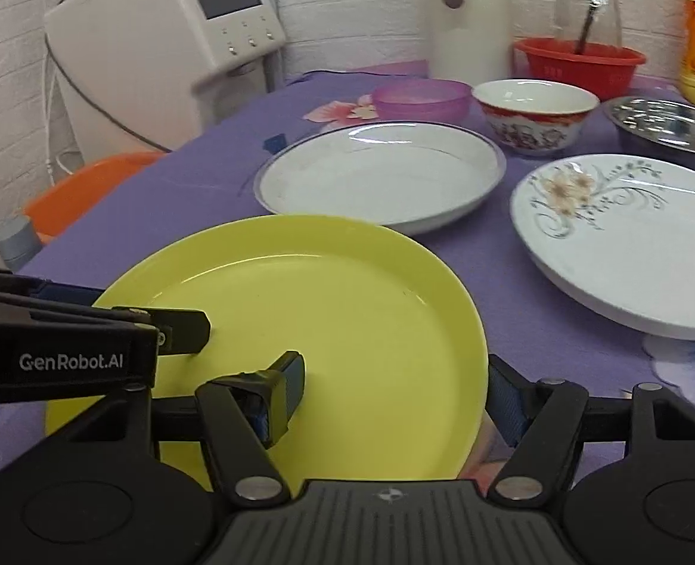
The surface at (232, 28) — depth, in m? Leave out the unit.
0.613

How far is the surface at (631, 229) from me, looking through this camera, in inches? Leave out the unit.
9.4

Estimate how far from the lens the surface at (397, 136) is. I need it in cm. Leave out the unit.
36.4

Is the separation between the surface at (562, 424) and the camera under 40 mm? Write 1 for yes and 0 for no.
0

